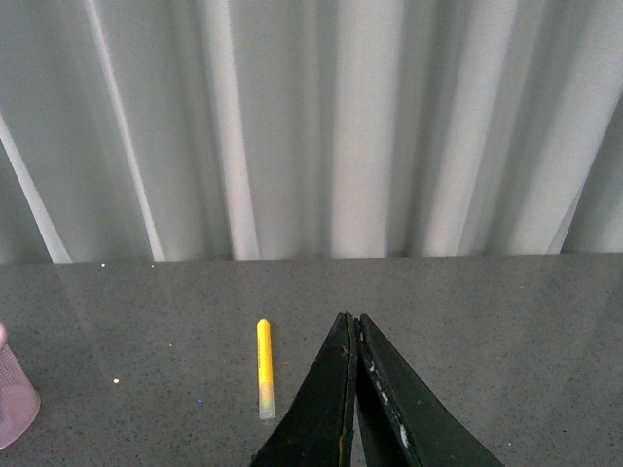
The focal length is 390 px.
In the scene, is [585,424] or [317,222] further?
[317,222]

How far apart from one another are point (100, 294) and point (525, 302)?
0.601m

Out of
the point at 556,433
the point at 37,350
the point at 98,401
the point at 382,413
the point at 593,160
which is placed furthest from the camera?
the point at 593,160

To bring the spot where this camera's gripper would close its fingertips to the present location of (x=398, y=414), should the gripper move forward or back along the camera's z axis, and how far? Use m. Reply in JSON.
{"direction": "back", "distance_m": 0.036}

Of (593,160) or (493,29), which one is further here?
(593,160)

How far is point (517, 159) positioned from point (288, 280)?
0.394m

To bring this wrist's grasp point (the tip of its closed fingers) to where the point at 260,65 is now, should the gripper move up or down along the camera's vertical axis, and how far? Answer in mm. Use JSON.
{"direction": "up", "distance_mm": 238}

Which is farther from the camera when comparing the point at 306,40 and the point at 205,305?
the point at 205,305

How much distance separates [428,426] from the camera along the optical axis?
6.2 cm

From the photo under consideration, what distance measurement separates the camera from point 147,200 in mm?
564

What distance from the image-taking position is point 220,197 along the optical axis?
0.606m

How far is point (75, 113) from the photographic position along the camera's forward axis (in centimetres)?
53.1

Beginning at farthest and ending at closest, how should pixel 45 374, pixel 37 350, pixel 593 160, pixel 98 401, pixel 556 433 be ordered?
pixel 593 160 → pixel 37 350 → pixel 45 374 → pixel 98 401 → pixel 556 433

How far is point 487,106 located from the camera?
50.3 centimetres

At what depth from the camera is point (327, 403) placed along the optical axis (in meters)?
0.067

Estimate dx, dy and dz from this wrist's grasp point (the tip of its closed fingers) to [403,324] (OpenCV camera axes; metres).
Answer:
(0.110, 0.089, 0.398)

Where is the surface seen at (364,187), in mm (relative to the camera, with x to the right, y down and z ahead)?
(77, -75, 572)

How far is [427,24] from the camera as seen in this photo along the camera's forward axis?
486 millimetres

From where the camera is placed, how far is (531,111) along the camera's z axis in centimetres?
54.6

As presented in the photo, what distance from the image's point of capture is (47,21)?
468mm

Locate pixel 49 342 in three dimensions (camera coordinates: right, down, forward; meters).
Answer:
(-0.325, 0.130, 0.474)

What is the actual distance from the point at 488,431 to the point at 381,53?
43.4cm

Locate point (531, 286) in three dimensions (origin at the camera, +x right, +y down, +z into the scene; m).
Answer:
(0.323, 0.071, 0.565)

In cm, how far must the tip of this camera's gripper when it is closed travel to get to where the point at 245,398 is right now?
34.3

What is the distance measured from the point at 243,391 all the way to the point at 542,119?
21.12 inches

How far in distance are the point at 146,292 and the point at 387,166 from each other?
1.286 ft

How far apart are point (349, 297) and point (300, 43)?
0.343 metres
